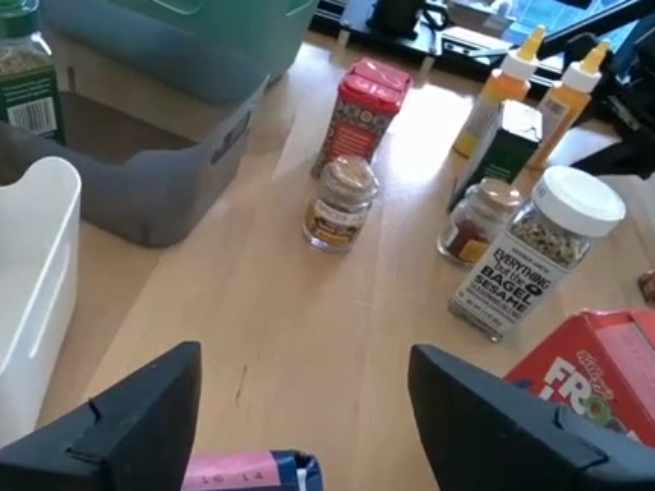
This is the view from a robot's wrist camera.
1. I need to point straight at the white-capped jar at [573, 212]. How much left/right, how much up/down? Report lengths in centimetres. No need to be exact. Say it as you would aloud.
right fifteen centimetres, then up zero centimetres
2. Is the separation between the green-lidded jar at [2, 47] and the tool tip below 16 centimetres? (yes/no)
no
